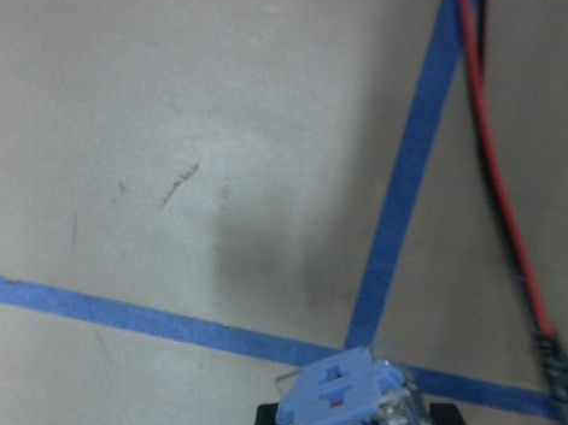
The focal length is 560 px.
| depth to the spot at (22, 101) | 17.7 cm |
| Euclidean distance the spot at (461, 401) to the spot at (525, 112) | 10.3 cm |
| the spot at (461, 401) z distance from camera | 19.6 cm |
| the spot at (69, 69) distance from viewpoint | 17.4 cm |
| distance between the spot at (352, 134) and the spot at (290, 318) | 6.6 cm |
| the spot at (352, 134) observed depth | 17.5 cm |
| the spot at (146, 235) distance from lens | 18.6 cm |
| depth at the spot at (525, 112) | 17.1 cm |
